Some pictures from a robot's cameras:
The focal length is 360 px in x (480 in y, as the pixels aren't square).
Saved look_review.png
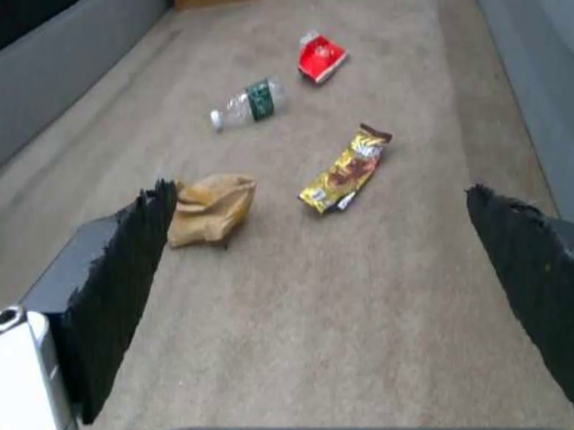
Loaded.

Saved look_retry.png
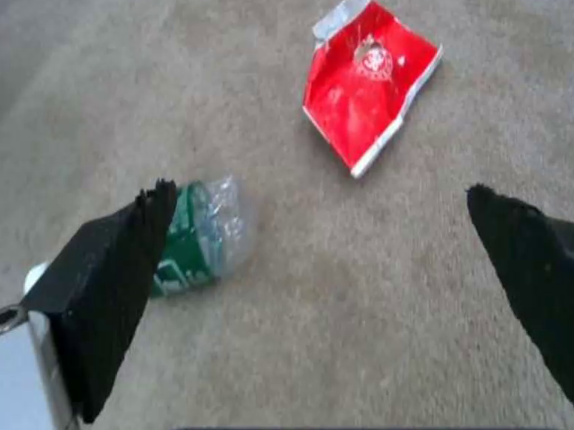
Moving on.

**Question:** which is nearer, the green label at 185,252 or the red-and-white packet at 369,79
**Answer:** the green label

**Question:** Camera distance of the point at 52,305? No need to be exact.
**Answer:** 0.07 m

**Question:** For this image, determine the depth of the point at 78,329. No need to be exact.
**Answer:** 0.07 m

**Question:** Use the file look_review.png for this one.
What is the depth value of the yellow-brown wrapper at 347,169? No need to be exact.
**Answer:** 0.68 m

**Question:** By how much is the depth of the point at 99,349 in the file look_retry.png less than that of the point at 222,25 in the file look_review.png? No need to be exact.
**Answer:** 1.30 m

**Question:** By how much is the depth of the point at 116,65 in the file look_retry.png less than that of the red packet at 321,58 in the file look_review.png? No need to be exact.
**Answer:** 0.46 m

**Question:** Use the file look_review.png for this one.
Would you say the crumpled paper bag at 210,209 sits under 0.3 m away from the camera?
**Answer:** no

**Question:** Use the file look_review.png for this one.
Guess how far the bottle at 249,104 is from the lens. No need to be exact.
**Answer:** 0.85 m

